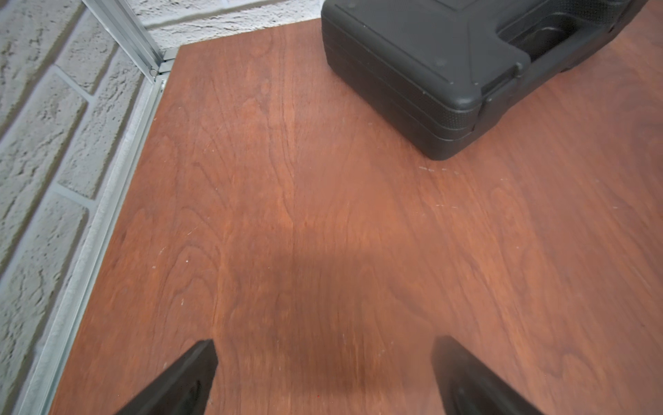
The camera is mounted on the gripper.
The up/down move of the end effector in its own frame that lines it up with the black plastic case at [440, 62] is 10 centimetres up.
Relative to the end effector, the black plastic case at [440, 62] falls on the right.
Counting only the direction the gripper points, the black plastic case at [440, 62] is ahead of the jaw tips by 14 centimetres.
